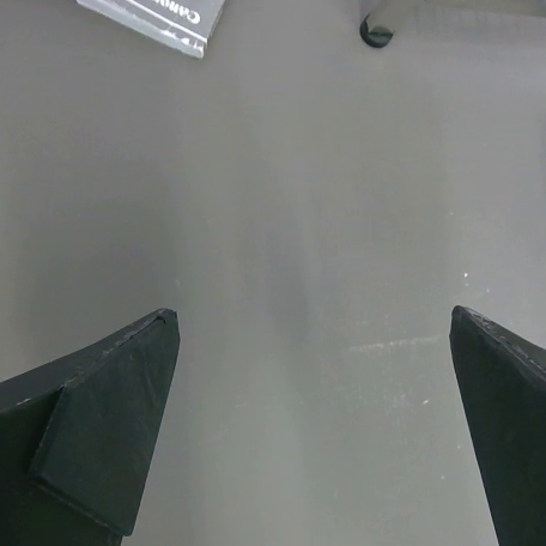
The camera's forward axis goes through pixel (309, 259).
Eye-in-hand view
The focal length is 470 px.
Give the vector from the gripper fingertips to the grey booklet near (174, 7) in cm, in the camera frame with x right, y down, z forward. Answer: -8.3, -17.2, 13.3
